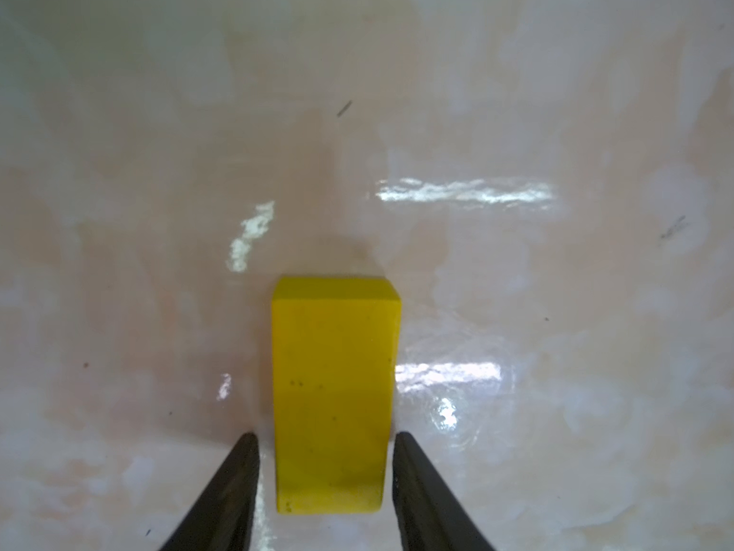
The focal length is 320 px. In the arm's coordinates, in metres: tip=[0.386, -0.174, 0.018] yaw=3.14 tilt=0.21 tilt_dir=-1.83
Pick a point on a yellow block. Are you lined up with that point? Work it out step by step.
Yellow block: at (335, 397)
Going straight down, the gripper lands at: (329, 447)
Error right in the picture ≈ 0.001 m
Error up in the picture ≈ 0.025 m
Picture right, in the arm's axes = (cos(yaw), sin(yaw)) = (cos(3.14), sin(3.14)) = (-1.000, 0.002)
Picture up, in the arm's axes = (-sin(yaw), cos(yaw)) = (-0.002, -1.000)
Move = error right × picture right + error up × picture up = 0.001 × (-1.000, 0.002) + 0.025 × (-0.002, -1.000) = (-0.001, -0.025) m
Target = tip + move = (0.386, -0.174) + (-0.001, -0.025) = (0.385, -0.199) m
Distance to move = √((-0.001)² + (-0.025)²) = 0.025 m
Lined up (within 0.02 m)? 0.025 ≥ 0.02, so no
